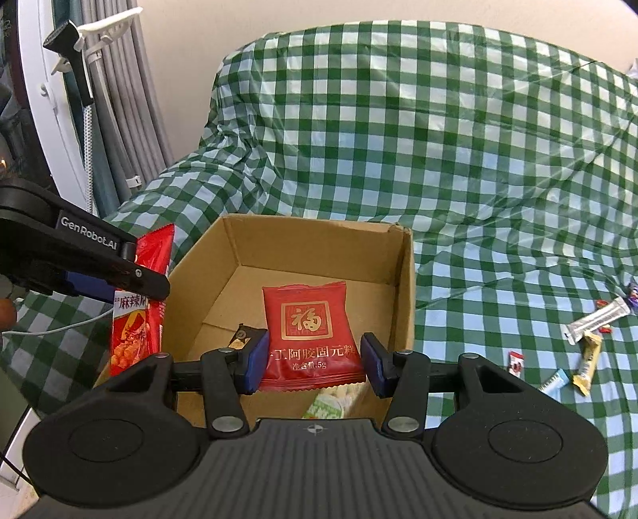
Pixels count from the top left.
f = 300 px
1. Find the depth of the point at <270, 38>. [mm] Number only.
529
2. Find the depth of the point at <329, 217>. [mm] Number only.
620
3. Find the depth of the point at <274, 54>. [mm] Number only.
530
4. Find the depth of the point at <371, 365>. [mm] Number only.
105
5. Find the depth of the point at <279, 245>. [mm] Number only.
448
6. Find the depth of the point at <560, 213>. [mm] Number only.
460
